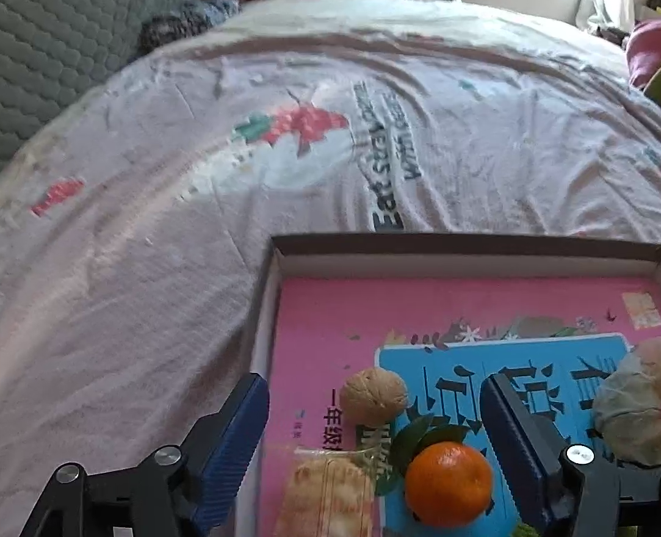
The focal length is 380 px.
Q1. closer to camera: the spot at <508, 209> or the spot at <308, 259>?
1. the spot at <508, 209>
2. the spot at <308, 259>
A1. 2.

Q2. Out of the spot at <330, 524> and the spot at <500, 289>, which one is the farther away?
1. the spot at <500, 289>
2. the spot at <330, 524>
A2. 1.

Q3. Quick one: depth of the tray at <470, 244>?
1. 66.2 centimeters
2. 38.5 centimeters
3. 22.4 centimeters
A3. 3.

